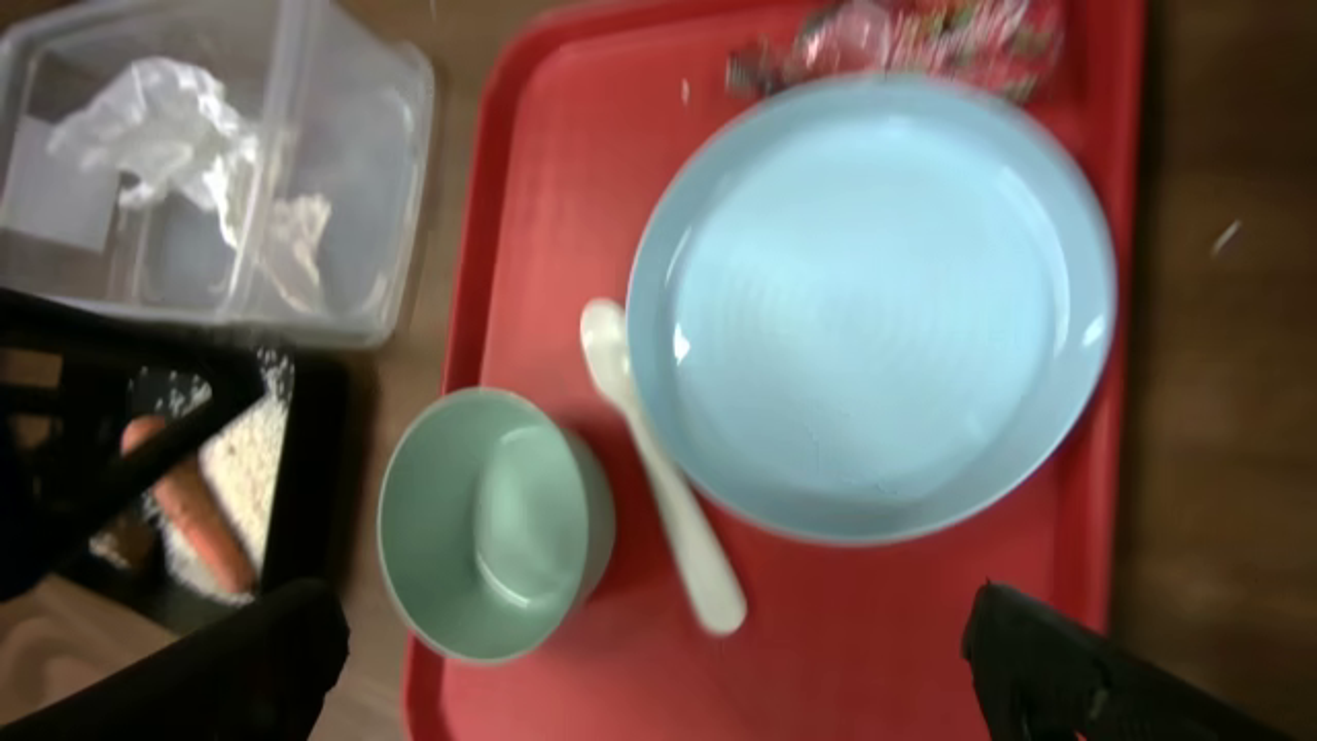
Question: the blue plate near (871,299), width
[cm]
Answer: 18.4

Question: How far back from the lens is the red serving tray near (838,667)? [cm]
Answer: 26.6

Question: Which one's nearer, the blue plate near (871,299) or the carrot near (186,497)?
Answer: blue plate

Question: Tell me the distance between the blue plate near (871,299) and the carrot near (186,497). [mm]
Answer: 436

